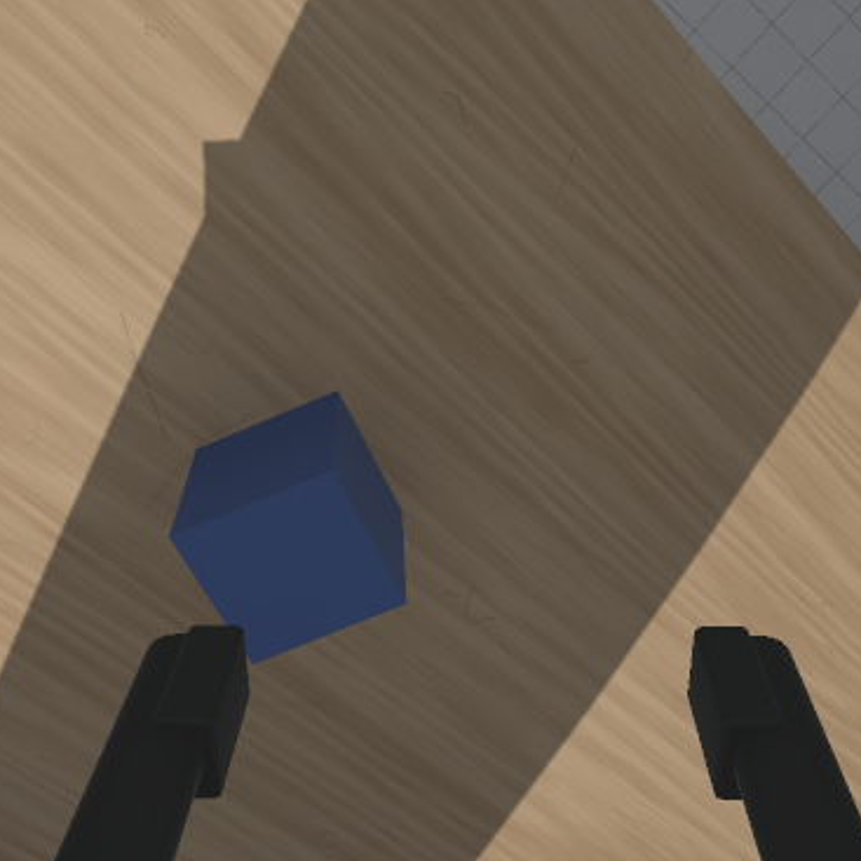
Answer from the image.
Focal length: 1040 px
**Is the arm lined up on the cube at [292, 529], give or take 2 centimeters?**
No

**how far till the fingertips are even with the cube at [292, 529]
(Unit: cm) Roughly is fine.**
Something like 5 centimeters.

